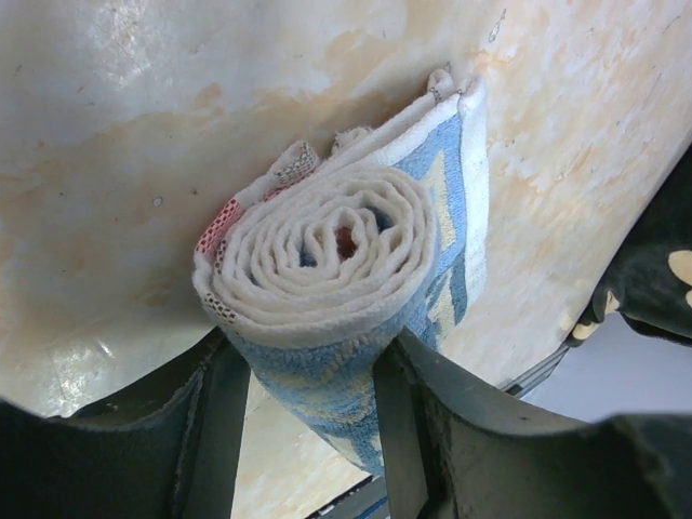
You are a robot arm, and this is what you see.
Give an estimate of the distance between the surface at (5, 100) and the surface at (313, 195). [cm] No need to be exact.
=> 7 cm
camera to the surface at (410, 242) distance pls
[cm] No need to be exact.
=> 11 cm
Is the surface at (414, 76) in excess of 6 cm from the lens? Yes or no?
=> Yes
Which one is less deep in the scene, the surface at (635, 252) or the surface at (313, 195)?
=> The surface at (313, 195)
How much distance separates the camera from the surface at (549, 305)? [cm] No need to be exact.
=> 50 cm
